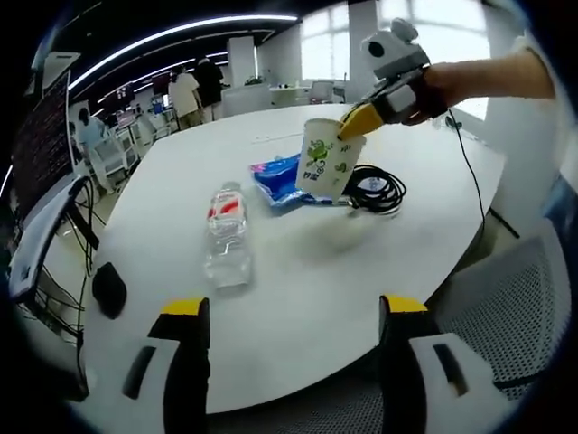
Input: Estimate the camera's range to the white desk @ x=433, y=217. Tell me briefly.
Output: Close to 27.3 cm.
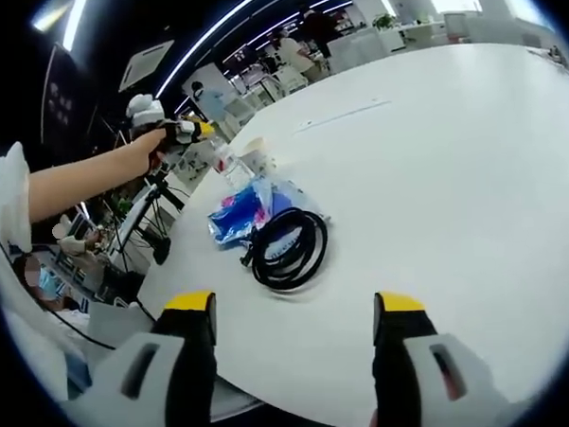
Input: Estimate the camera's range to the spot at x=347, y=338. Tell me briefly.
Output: Close to 15.1 cm.
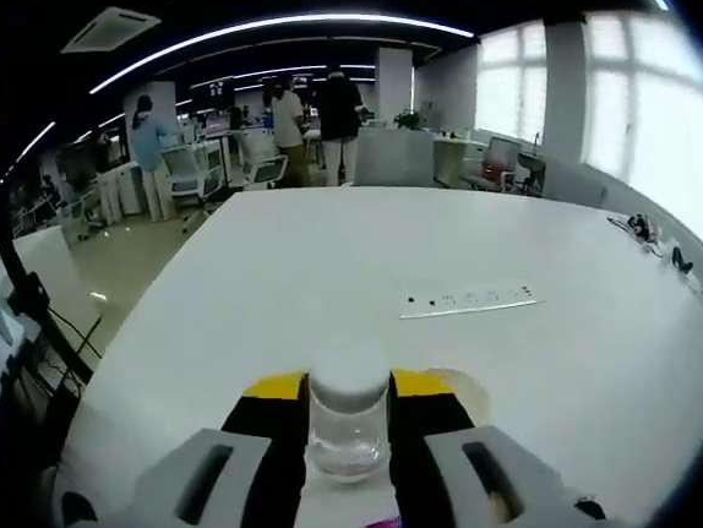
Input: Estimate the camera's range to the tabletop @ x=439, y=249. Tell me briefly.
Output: Close to 51.2 cm.
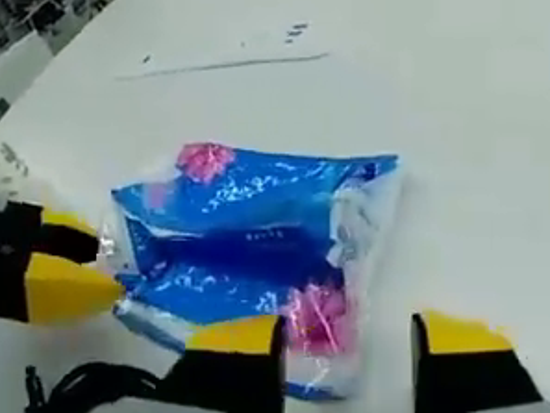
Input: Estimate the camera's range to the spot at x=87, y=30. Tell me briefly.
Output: Close to 73.0 cm.
